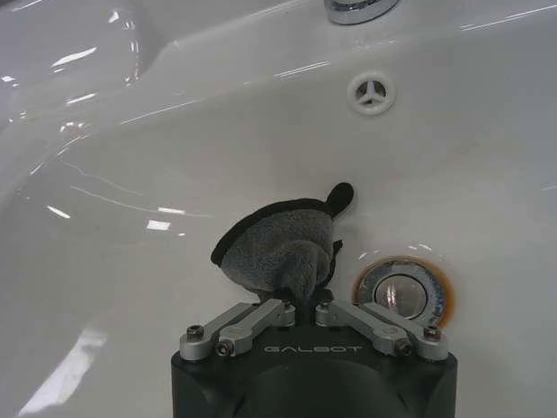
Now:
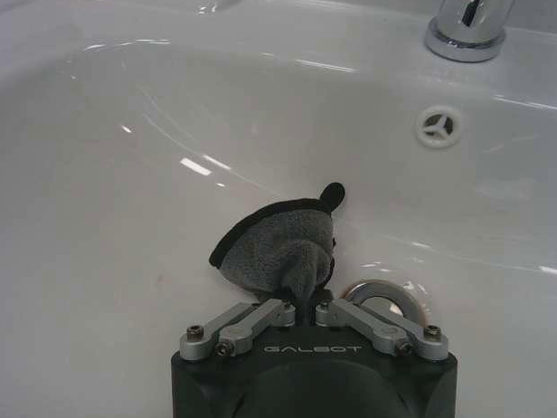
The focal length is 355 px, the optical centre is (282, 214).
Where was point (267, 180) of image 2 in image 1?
[243, 210]
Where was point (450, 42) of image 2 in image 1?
[351, 7]
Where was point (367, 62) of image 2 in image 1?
[280, 64]
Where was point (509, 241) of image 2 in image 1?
[498, 171]
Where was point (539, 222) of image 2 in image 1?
[519, 140]
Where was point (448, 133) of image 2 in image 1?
[384, 95]
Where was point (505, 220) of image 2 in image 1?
[484, 153]
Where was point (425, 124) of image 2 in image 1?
[357, 96]
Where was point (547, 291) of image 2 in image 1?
out of view
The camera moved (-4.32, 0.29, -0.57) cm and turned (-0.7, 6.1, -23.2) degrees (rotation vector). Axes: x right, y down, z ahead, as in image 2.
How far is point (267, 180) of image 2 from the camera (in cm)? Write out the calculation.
In image 1: (243, 210)
Lens distortion: small
Corrected for the turn = (243, 210) rotated by (0.7, -6.1, 23.2) degrees = (211, 183)
Shift in x = 211 - 267 = -56 px
Pixels from centre = 211 - 282 = -71 px
Depth = (focal length × move right - pixels from centre × move ahead) / shift = (355 × (-4.32) - (-71) × (-0.57)) / (-56) = (-1533.6 - 40.47) / (-56) = -1574.07 / (-56) = 28.1 cm
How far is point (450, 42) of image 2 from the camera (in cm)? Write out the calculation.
In image 1: (351, 7)
Lens distortion: small
Corrected for the turn = (351, 7) rotated by (0.7, -6.1, 23.2) degrees = (389, 43)
Shift in x = 389 - 450 = -61 px
Pixels from centre = 389 - 282 = 107 px
Depth = (focal length × move right - pixels from centre × move ahead) / shift = (355 × (-4.32) - 107 × (-0.57)) / (-61) = (-1533.6 - (-60.99)) / (-61) = -1472.61 / (-61) = 24.1 cm
